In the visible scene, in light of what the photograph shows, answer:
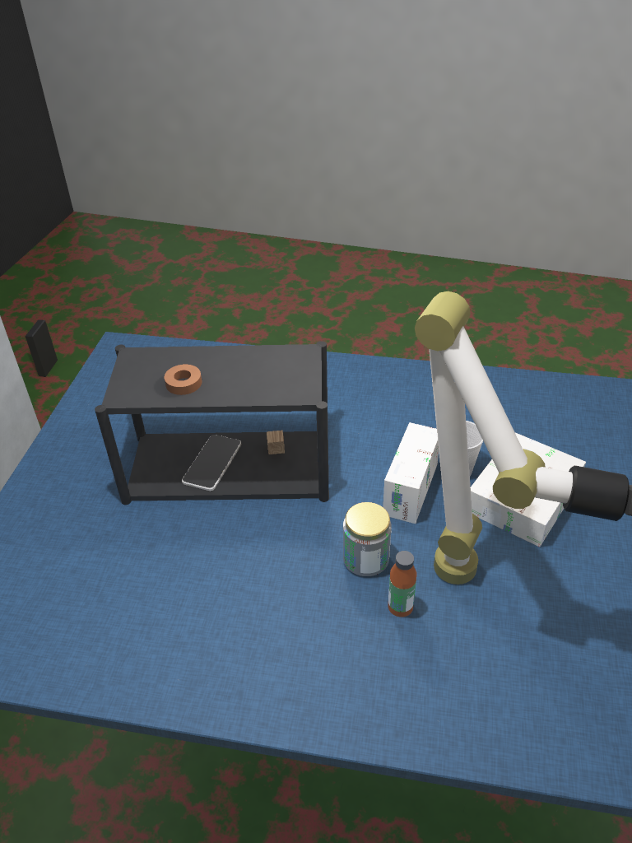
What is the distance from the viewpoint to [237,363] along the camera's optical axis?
146.8 cm

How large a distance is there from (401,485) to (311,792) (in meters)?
0.989

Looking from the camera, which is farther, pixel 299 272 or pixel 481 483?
pixel 299 272

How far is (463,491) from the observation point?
49.08 inches

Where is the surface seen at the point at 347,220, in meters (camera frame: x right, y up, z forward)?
(0.164, 1.040, 3.925)

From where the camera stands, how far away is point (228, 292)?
3.701 meters

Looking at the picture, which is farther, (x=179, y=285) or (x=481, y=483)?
(x=179, y=285)

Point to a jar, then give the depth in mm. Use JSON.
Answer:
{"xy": [366, 539], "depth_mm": 1320}

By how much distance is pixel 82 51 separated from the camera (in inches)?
146.91

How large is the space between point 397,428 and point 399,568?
0.494m

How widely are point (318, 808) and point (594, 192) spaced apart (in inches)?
112.51

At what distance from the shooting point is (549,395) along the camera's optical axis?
5.773 ft

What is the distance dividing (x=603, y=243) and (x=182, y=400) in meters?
2.874

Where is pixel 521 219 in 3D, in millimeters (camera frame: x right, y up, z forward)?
(989, 973, 3660)

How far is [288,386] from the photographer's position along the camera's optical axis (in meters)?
1.412

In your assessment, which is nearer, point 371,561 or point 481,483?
point 371,561

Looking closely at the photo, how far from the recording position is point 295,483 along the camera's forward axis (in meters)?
1.550

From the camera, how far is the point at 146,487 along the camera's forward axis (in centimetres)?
155.1
